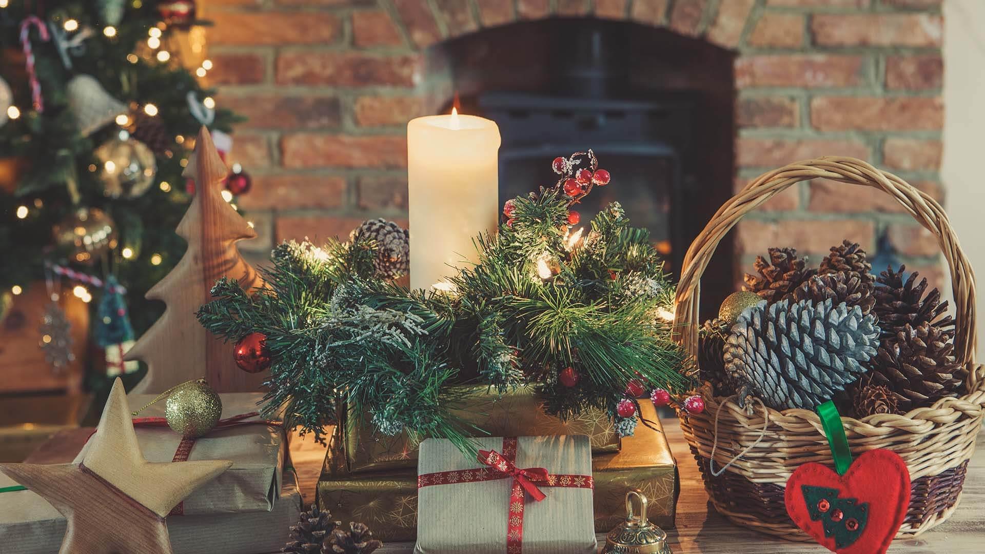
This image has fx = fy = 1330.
Q: What's the camera depth reading for the pine cone seen at (x=799, y=351)?
A. 471mm B. 969mm
A: B
Q: Depth-wise, which is further back, the candy cane ornament seen at (x=31, y=57) or the wooden christmas tree ornament seen at (x=193, y=285)?
A. the candy cane ornament B. the wooden christmas tree ornament
A: A
Q: Estimate the distance between the camera and the surface at (x=113, y=252).
A. 1903mm B. 891mm C. 418mm D. 196mm
A: A
Q: Less than 500mm from the camera: is that where the white pillar candle is?
A. No B. Yes
A: A
